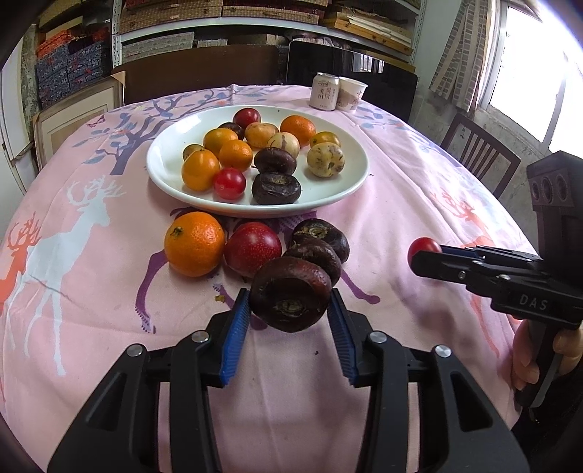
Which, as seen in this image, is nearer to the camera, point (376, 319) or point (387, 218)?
point (376, 319)

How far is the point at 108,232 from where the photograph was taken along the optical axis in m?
0.161

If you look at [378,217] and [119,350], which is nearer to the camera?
[119,350]

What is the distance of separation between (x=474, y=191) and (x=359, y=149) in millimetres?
278

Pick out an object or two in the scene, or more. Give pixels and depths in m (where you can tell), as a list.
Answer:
- white plate (164, 171)
- dark water chestnut (290, 295)
- mandarin (195, 243): 0.131 m
- pink tablecloth (419, 204): 0.250 m

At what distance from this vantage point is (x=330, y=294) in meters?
0.113

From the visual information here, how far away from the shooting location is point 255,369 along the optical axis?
11.6cm

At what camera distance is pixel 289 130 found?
0.854 feet

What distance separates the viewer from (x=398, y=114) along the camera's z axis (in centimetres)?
127.9

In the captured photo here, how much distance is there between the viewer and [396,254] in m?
0.191

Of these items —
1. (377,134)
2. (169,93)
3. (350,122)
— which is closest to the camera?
(377,134)

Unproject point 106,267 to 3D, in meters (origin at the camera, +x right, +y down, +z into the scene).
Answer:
(-0.150, 0.023, 0.139)

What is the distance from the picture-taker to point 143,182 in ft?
0.705

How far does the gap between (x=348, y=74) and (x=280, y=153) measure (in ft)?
4.105

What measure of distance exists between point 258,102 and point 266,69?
0.784 meters

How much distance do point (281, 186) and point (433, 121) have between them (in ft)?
5.590

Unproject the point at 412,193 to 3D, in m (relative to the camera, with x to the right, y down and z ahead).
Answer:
(0.168, -0.063, 0.265)

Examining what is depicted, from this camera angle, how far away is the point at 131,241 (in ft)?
0.530
